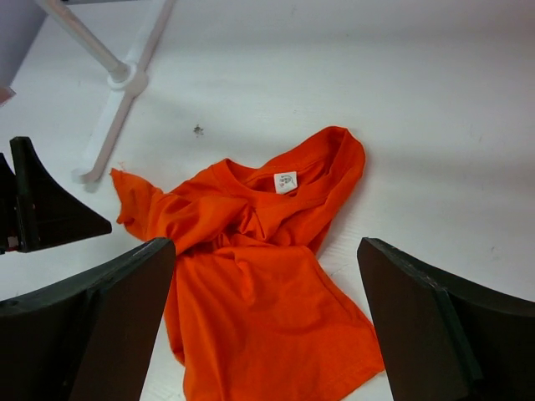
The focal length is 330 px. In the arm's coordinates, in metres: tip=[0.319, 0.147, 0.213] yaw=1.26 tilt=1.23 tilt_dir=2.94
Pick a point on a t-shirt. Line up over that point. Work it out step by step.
T-shirt: pixel (262, 327)
Spot straight below the gripper: (326, 286)
Offset right in the picture ~ -0.064 m
Offset up in the picture ~ -0.036 m
Picture right, in the arm's axes = (cos(yaw), sin(yaw)) = (cos(1.26), sin(1.26)) = (0.306, 0.952)
Picture up, in the arm's axes = (-sin(yaw), cos(yaw)) = (-0.952, 0.306)
Move = offset right * picture right + offset up * picture up = -0.064 * (0.306, 0.952) + (-0.036) * (-0.952, 0.306) = (0.015, -0.072) m
New position = tip + move = (0.319, 0.147) + (0.015, -0.072) = (0.334, 0.075) m
Length of the move = sqrt(0.015**2 + (-0.072)**2) = 0.074 m
Lined up already (within 0.02 m)? 0.074 >= 0.02, so no
